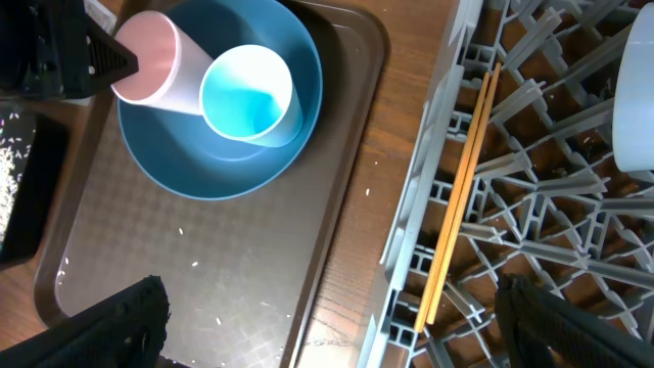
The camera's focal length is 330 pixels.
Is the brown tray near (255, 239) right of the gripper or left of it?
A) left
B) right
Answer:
A) left
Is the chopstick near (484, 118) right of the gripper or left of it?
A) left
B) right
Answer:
B) right
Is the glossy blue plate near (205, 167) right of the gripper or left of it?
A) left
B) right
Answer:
A) left
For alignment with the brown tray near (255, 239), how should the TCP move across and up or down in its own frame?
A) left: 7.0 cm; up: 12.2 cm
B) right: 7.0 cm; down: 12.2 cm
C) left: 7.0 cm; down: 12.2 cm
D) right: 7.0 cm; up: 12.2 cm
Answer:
C) left: 7.0 cm; down: 12.2 cm
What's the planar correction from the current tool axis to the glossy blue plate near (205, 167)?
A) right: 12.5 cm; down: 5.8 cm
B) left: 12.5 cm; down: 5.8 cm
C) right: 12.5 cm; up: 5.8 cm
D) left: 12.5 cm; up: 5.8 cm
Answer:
B) left: 12.5 cm; down: 5.8 cm
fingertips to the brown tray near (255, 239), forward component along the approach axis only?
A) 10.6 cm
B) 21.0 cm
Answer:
B) 21.0 cm
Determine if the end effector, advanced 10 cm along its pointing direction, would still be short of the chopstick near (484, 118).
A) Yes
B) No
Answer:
A) Yes
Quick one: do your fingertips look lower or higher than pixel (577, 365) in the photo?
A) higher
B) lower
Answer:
A) higher
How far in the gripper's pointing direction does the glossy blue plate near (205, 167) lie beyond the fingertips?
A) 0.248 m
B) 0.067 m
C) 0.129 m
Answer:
A) 0.248 m
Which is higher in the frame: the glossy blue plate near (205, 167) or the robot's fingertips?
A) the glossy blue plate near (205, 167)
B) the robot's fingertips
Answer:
A) the glossy blue plate near (205, 167)
